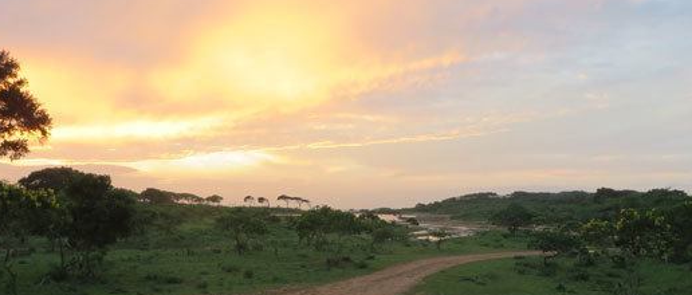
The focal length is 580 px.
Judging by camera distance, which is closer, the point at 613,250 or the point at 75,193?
the point at 75,193

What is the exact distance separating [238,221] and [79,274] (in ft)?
55.8

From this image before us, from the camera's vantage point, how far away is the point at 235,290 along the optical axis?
2921cm

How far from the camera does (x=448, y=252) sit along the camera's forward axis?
54.1 meters

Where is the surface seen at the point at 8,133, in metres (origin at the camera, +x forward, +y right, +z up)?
(22.85, -13.35, 0.56)

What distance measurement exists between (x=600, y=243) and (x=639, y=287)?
530cm

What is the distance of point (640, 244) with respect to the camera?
29.4 meters

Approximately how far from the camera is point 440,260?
46183 mm

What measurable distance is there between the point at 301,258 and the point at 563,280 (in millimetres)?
19186

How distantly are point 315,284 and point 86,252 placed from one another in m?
12.8

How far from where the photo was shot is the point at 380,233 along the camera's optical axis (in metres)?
53.3

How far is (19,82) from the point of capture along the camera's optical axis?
22719mm

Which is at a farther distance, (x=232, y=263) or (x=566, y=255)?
(x=566, y=255)

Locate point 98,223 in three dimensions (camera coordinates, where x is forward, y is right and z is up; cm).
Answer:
(3202, -1370, -419)

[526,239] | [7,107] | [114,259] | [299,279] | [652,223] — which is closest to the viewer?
[7,107]

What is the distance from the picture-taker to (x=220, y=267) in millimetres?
37311

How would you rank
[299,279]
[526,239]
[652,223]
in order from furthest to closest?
1. [526,239]
2. [299,279]
3. [652,223]

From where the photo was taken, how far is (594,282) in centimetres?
3771

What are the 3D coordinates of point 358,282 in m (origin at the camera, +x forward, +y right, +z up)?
(33.46, 0.73, -7.75)

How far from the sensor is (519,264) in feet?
142

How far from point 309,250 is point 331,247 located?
4.20 meters

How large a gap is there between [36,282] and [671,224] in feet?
112

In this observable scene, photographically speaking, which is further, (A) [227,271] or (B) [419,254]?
(B) [419,254]
